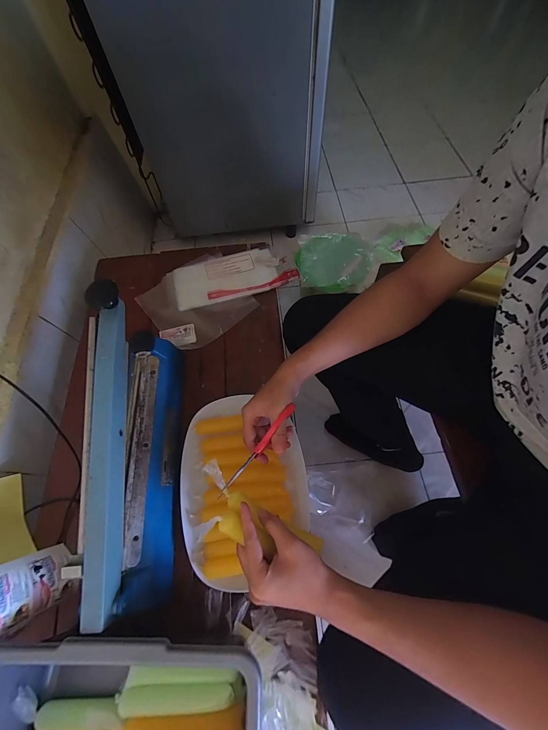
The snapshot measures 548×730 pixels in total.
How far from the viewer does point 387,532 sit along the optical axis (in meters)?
0.621

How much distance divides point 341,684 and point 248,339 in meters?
0.532

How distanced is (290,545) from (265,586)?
4.4 centimetres

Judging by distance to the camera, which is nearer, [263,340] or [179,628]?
[179,628]

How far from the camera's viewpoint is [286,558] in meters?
0.308

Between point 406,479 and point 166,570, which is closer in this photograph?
point 166,570

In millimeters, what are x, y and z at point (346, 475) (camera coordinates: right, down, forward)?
(184, 281, 735)

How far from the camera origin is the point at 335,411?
0.830m

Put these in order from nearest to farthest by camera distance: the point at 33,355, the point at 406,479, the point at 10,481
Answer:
the point at 10,481 < the point at 33,355 < the point at 406,479

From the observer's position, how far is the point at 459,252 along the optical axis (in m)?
0.337

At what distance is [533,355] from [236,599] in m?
0.477

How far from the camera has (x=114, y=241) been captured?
0.980 metres

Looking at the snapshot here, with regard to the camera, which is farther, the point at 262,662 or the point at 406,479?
the point at 406,479

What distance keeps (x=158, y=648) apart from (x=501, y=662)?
0.319 metres

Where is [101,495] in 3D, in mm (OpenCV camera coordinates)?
(-206, 156, 344)

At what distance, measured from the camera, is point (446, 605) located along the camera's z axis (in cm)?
29.6

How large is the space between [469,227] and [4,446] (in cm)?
74.6

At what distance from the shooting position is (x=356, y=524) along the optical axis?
0.698 metres

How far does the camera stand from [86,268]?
0.760 meters

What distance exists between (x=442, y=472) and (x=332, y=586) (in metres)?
0.581

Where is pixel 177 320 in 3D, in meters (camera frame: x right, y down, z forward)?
(-0.206, -0.096, 0.619)

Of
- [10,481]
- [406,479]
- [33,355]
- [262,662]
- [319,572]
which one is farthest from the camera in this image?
[406,479]

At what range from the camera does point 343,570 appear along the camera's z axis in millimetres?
658
